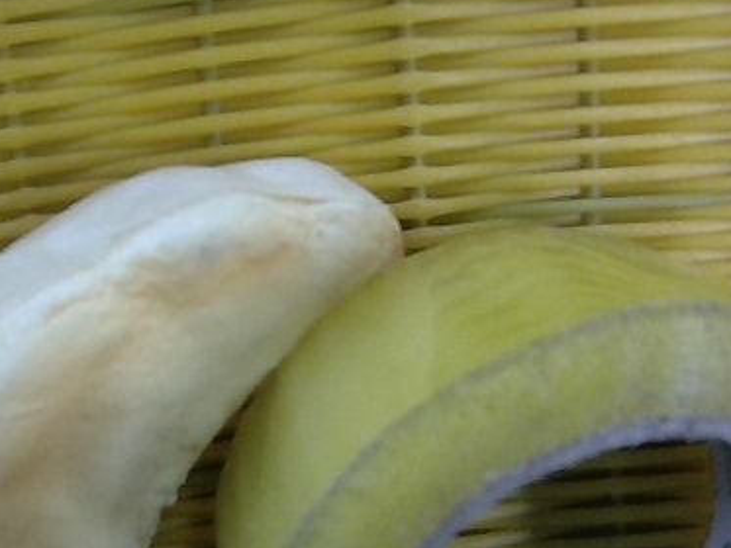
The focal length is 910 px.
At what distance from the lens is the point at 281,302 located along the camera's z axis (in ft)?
0.46

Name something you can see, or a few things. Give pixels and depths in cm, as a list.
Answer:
- bread [49, 419]: 12.7 cm
- tape [439, 398]: 11.2 cm

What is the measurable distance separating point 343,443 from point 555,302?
33 mm

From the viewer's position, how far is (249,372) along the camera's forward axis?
142mm

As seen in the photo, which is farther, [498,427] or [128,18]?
[128,18]

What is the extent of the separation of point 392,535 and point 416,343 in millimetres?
26

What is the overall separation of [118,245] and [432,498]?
0.06 metres

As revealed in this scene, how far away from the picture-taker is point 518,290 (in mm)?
127

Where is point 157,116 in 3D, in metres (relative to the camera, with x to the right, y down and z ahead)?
(-0.037, -0.028, 0.160)

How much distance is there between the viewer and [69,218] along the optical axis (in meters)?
0.14

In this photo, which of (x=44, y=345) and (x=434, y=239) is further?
(x=434, y=239)

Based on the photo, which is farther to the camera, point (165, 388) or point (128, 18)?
point (128, 18)

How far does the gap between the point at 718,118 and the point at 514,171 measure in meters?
0.04

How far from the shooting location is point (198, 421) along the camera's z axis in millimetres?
140

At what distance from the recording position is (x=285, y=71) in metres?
0.16

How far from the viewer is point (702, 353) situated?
0.11 m

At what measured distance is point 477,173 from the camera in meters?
0.17

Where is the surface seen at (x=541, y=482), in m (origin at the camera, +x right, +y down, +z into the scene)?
(0.034, 0.040, 0.177)
